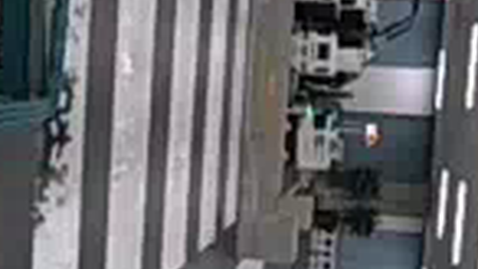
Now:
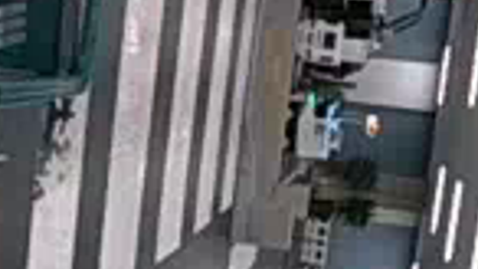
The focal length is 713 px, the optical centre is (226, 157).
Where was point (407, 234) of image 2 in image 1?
[414, 241]
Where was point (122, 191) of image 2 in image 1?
[123, 213]
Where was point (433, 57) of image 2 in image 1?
[429, 62]
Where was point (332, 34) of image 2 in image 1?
[325, 45]
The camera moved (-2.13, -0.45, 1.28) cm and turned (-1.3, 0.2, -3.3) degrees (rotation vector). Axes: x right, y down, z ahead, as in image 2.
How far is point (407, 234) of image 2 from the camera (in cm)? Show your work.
Same point in image 1: (414, 241)
Lens distortion: small
Corrected for the turn = (414, 241) rotated by (1.3, -0.2, 3.3) degrees = (406, 235)
Disparity in x = 406 - 407 = -1 px, too small to triangulate
Depth by eye ≈ 1400.4 cm
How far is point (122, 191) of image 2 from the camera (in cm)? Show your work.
Same point in image 1: (123, 213)
Lens distortion: small
Corrected for the turn = (123, 213) rotated by (1.3, -0.2, 3.3) degrees = (118, 191)
Disparity in x = 118 - 122 = -4 px, too small to triangulate
Depth by eye ≈ 340.2 cm
